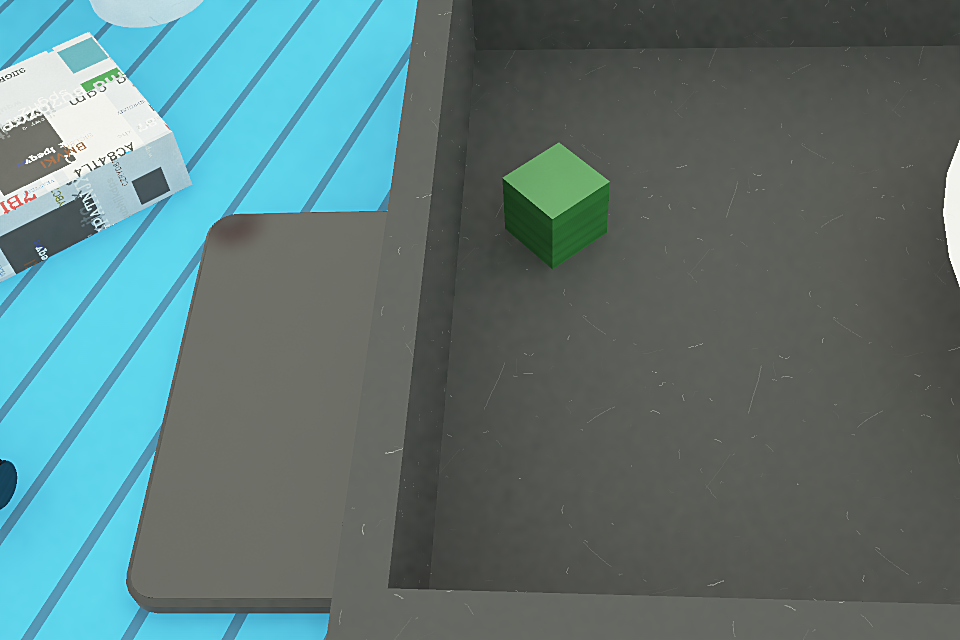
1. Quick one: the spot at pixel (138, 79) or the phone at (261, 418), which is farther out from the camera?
The spot at pixel (138, 79)
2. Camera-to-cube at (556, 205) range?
37.0 cm
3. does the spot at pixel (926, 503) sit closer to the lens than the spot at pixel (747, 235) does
Yes
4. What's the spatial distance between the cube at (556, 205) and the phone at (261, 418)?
12.2 cm
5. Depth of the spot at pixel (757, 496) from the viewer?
32.8 cm
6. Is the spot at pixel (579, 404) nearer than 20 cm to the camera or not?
No
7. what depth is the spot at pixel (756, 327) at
36.6 cm
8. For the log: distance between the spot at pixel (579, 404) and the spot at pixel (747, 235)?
9.6 cm
